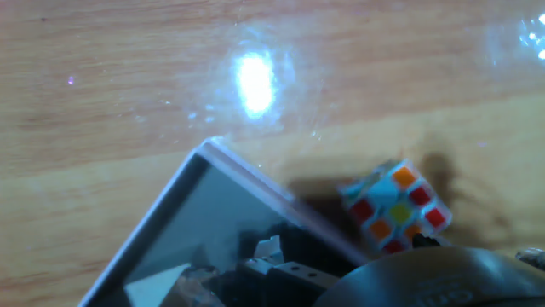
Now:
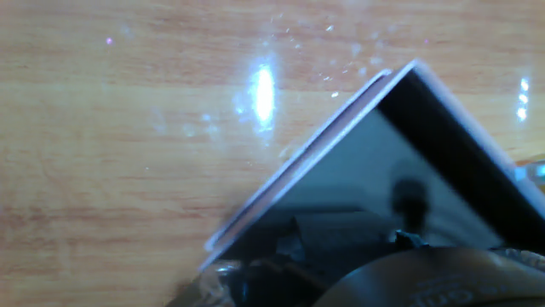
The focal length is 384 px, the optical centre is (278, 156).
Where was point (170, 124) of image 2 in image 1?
[54, 202]
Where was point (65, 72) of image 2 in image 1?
out of view
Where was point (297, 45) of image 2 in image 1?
[141, 119]
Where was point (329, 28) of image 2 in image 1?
[167, 102]
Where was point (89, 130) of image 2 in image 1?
out of view
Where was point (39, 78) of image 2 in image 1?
out of view
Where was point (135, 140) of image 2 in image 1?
[30, 219]
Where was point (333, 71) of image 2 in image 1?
[177, 134]
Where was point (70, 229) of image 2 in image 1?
[0, 294]
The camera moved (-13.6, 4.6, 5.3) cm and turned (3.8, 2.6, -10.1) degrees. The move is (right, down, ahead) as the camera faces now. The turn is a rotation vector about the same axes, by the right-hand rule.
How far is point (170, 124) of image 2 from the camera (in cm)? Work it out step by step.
Same point in image 1: (54, 202)
Lens distortion: small
Corrected for the turn = (54, 202) rotated by (-3.8, -2.6, 10.1) degrees = (21, 186)
Shift in x = 21 − 170 = -149 px
Pixels from centre = 21 − 278 = -257 px
Depth = (focal length × move right − pixels from centre × move ahead) / shift = (384 × (-13.6) − (-257) × 5.3) / (-149) = (-5222.4 − (-1362.1)) / (-149) = -3860.3 / (-149) = 25.9 cm
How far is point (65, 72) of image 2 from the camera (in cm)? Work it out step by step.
Same point in image 1: out of view, so can't triangulate
Depth by eye ≈ 25.8 cm
